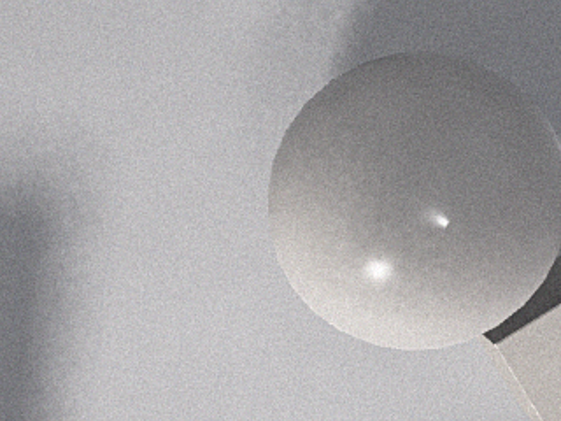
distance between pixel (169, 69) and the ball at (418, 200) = 9 cm
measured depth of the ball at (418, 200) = 12 cm
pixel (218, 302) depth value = 19 cm
